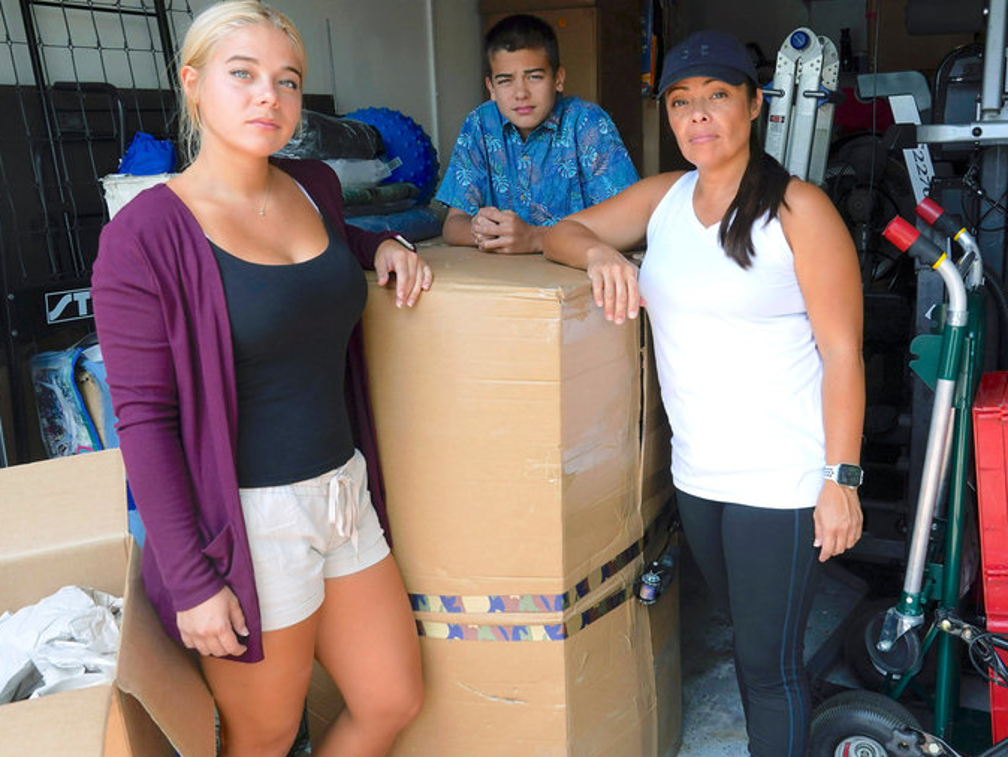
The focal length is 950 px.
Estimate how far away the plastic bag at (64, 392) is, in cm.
225.6
